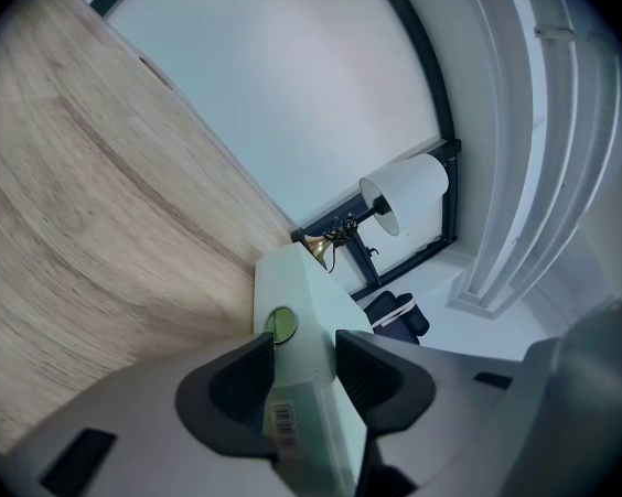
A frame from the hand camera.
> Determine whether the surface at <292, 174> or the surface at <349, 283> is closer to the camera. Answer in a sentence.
The surface at <292, 174> is nearer.
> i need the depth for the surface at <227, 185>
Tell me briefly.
Maybe 22.9 centimetres.
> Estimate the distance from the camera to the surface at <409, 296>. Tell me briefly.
Estimated at 116.9 centimetres.
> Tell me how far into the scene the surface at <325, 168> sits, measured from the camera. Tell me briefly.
78.2 centimetres.
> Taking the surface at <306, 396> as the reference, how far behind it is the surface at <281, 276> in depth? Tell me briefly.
Just about 7.5 centimetres.
